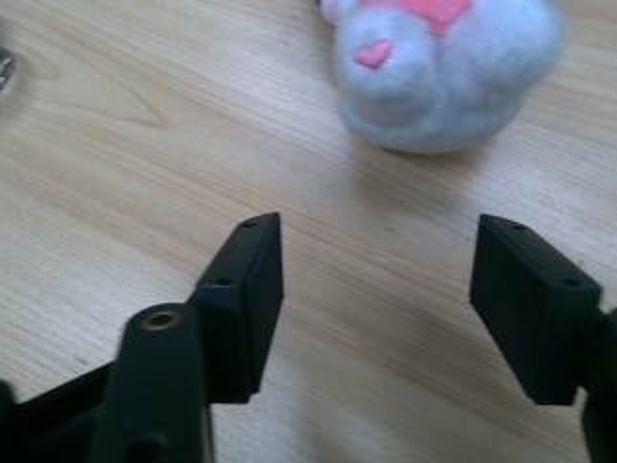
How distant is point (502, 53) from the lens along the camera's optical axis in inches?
3.24

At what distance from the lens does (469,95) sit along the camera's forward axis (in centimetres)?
9.2

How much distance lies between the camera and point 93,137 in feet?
0.499

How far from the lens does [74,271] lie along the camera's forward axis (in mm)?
141

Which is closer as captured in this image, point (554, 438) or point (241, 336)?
point (241, 336)

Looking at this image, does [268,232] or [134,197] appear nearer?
[268,232]

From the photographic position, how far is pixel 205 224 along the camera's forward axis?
138 mm

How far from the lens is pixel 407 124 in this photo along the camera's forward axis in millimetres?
102

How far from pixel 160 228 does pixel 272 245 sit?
0.061 metres

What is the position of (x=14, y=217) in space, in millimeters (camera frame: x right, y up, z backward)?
(-99, 5, -149)

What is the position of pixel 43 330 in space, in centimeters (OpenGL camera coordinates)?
(-8.2, -3.1, -13.8)

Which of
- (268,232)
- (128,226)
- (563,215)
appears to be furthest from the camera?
(128,226)

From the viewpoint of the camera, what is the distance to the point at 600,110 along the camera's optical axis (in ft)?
0.411

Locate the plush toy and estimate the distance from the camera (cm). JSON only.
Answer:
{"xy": [442, 81], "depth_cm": 9.3}

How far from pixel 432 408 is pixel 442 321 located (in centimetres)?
2.4

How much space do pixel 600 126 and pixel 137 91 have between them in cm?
15.6

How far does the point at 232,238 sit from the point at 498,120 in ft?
0.230

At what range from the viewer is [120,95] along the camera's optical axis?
15.5 centimetres
